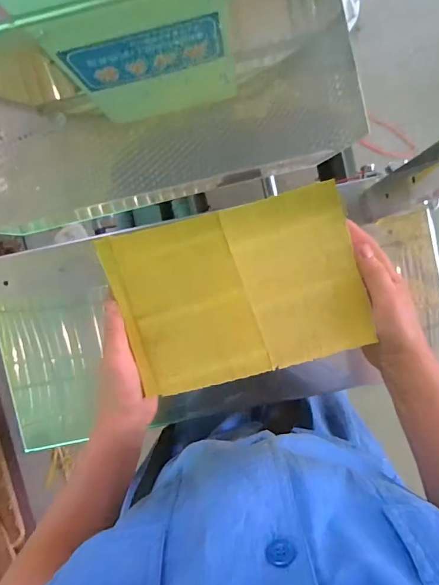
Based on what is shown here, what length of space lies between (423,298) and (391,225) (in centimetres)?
10.0

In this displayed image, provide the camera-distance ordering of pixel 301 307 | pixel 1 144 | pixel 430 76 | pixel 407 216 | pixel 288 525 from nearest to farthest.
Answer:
pixel 288 525 < pixel 301 307 < pixel 407 216 < pixel 1 144 < pixel 430 76

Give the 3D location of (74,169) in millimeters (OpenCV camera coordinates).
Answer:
(-400, -343, 1093)

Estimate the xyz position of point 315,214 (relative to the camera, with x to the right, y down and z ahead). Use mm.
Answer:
(91, -73, 354)

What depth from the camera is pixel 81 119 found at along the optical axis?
1040 mm

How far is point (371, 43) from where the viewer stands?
1.127 metres

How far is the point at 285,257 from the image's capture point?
359 mm

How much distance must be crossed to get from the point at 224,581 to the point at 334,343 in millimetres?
222

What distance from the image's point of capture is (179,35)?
571 mm

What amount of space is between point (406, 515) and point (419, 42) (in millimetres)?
1286

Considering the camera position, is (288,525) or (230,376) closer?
(288,525)

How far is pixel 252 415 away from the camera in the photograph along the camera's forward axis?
567mm

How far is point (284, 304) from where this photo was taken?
36.1 centimetres

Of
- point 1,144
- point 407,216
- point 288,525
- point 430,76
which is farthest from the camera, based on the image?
point 430,76

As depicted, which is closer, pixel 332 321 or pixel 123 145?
pixel 332 321

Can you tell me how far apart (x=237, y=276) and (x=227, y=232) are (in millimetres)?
42

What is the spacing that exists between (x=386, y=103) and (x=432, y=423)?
110.3 centimetres

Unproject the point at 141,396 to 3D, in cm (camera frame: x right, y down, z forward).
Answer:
(-7.4, 10.1, 37.6)

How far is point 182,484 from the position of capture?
0.301 metres

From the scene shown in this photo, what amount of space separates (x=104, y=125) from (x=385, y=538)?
3.681 feet

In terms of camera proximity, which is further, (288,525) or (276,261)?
(276,261)

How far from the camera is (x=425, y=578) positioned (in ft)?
0.673

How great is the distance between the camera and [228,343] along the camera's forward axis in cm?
37.2
